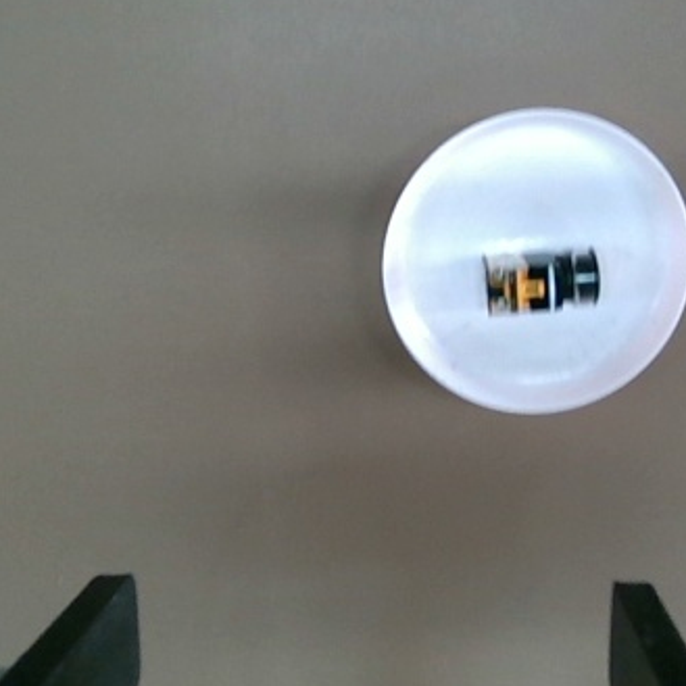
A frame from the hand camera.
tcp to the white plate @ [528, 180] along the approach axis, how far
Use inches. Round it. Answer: 13in
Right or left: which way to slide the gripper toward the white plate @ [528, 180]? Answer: right
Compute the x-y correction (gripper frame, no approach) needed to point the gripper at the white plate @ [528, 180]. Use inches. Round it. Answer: right: 3in; up: 4in
